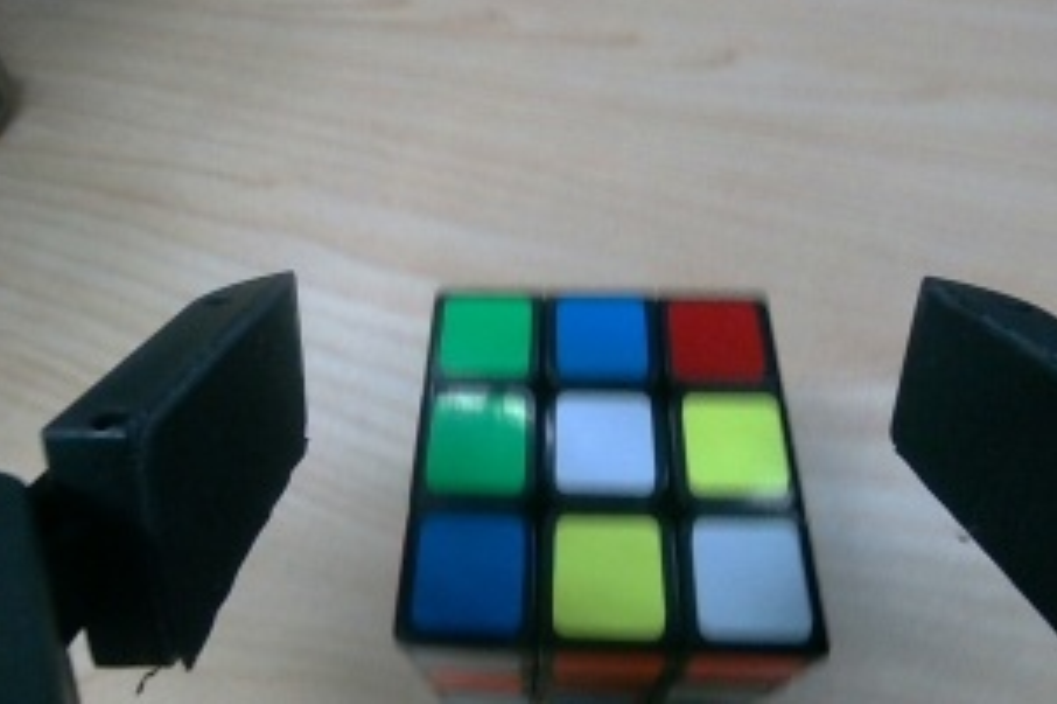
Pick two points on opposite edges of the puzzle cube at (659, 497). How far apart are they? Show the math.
Actual span ≈ 5.4 cm
Edges: (411, 497), (796, 497)
Apparent span = 796 − 411 = 385 px
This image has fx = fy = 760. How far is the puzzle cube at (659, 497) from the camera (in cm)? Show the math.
Depth = focal length × actual span ÷ apparent span = 760 × 5.4 ÷ 385 = 10.7 cm
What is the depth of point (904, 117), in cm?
23.0
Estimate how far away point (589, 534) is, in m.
0.10
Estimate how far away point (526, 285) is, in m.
0.20
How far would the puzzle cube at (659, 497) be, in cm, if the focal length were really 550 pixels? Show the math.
Depth = focal length × actual span ÷ apparent span = 550 × 5.4 ÷ 385 = 7.7 cm
